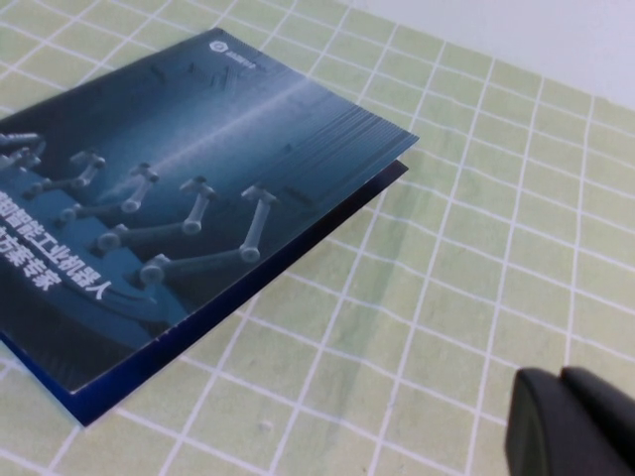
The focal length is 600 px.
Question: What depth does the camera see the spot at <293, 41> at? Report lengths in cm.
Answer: 53.9 centimetres

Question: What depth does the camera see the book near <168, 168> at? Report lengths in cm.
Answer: 39.3 centimetres

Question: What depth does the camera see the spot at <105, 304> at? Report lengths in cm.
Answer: 32.2 centimetres

